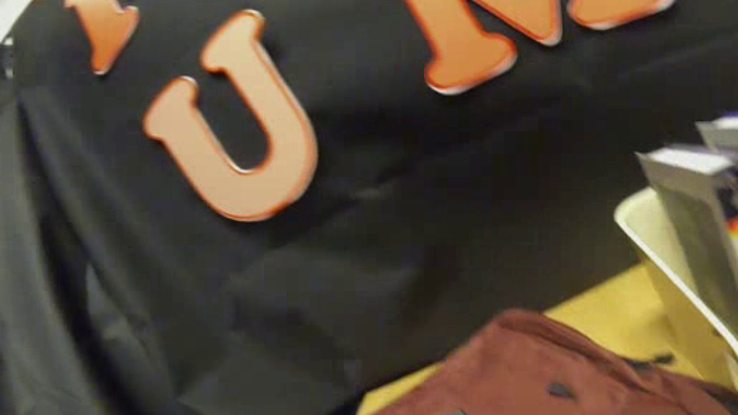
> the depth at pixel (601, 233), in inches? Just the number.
23.9
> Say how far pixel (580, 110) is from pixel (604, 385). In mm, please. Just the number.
402
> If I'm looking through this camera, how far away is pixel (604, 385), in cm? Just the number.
34.2
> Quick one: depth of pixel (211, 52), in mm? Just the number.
657
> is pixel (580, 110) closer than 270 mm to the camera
no
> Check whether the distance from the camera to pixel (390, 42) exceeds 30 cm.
yes
